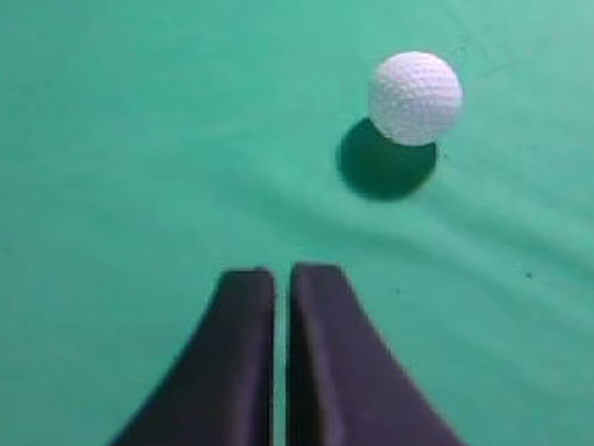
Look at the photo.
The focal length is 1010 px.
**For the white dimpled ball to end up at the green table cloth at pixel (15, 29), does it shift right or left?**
left

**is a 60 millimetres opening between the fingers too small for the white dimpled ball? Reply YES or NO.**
NO

